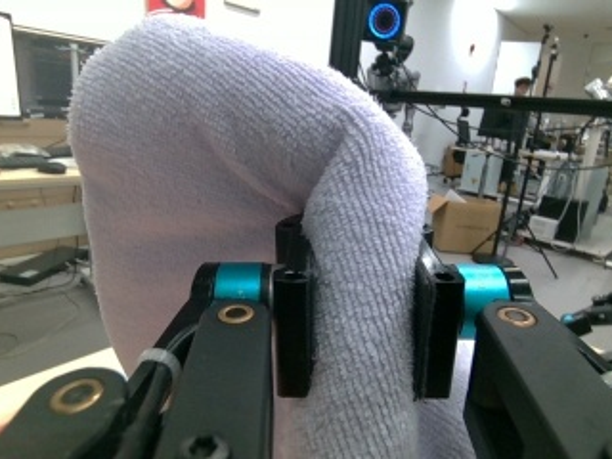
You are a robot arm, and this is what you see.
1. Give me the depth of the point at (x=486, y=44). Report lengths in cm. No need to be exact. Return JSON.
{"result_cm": 474}
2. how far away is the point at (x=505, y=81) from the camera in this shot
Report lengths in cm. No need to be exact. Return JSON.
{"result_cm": 472}
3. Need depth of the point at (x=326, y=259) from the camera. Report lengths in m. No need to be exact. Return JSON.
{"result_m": 0.08}
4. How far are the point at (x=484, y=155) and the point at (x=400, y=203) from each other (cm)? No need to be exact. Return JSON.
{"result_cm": 433}
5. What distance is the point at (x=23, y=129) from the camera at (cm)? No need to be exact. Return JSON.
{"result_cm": 181}
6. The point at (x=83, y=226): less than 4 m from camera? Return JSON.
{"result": true}
